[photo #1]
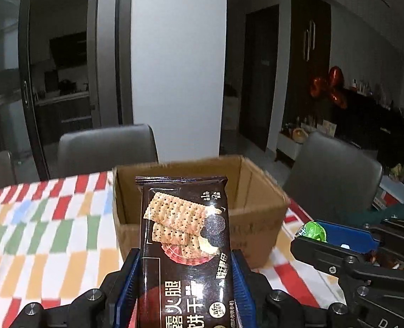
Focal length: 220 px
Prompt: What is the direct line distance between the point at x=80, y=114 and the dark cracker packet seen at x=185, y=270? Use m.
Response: 3.491 m.

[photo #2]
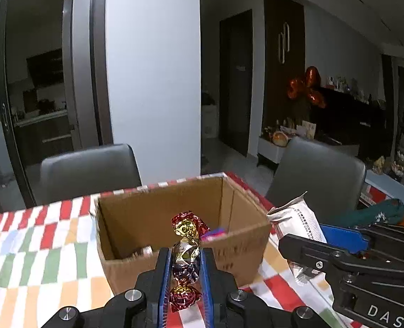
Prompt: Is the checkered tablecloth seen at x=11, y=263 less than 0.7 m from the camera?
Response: Yes.

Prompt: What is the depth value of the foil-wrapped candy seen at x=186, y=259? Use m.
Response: 0.112 m.

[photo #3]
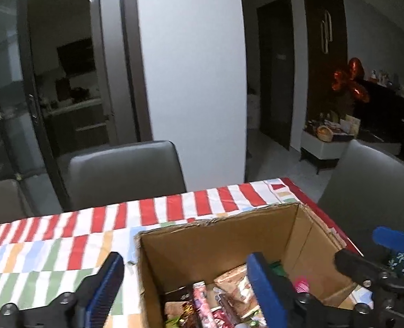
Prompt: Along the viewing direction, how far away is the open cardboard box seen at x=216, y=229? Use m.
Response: 0.265 m.

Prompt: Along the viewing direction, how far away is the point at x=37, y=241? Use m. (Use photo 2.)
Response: 0.399 m.

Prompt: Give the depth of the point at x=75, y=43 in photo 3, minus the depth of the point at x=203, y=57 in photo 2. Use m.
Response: -0.912 m.

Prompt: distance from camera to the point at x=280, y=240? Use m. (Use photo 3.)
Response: 0.312 m.

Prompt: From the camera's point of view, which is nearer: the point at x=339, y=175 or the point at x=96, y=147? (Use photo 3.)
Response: The point at x=339, y=175.

